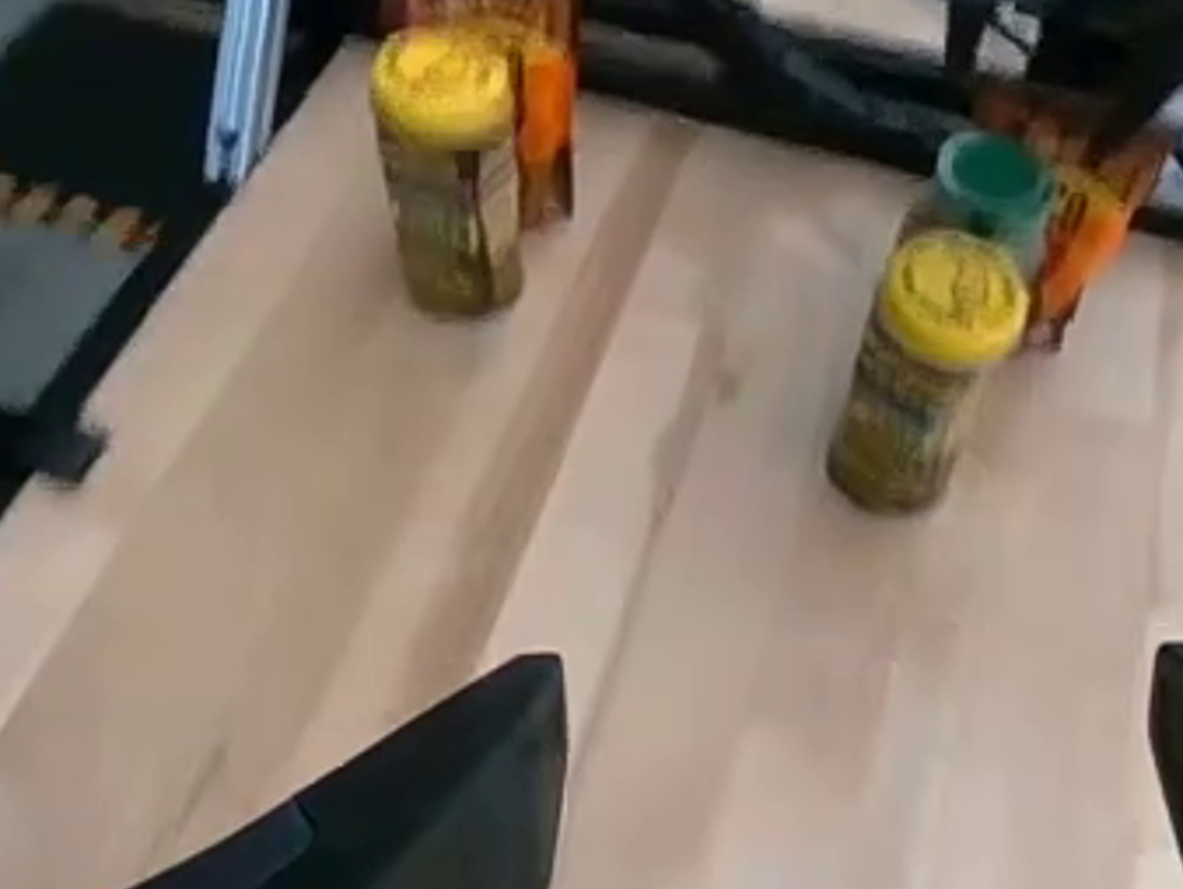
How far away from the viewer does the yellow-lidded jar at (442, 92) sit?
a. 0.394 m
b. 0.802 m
a
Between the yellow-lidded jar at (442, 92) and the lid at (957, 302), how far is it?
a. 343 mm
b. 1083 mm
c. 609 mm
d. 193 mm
d
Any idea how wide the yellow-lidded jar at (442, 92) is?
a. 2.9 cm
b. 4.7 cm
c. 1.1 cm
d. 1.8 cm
b
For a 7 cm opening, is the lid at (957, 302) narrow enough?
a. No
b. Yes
b
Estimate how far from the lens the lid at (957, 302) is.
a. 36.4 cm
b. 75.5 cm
a
